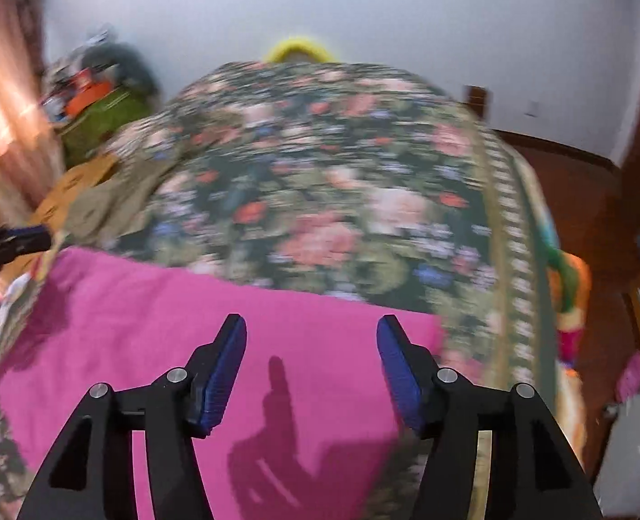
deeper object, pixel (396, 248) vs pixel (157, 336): Pixel (396, 248).
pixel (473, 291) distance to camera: 20.5cm.
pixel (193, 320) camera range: 19.1cm.
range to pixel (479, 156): 27.6cm.
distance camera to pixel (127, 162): 51.1cm.
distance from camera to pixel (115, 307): 20.5cm.
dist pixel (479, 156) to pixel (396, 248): 17.4cm.
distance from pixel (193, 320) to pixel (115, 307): 9.5cm.
